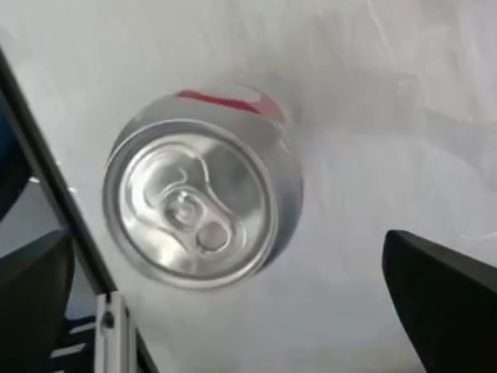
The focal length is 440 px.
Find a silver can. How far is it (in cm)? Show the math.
Location: (202, 178)
Edges: (191, 91), (213, 288)
Size in pixels = √((213 - 191)² + (288 - 91)²) = 198 px
Real size ≈ 6.3 cm
Distance from the camera = focal length × real size / size in pixels = 440 × 6.3 / 198 = 14.0 cm
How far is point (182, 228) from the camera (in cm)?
13.7
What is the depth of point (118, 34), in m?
0.252
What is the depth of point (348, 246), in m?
0.248
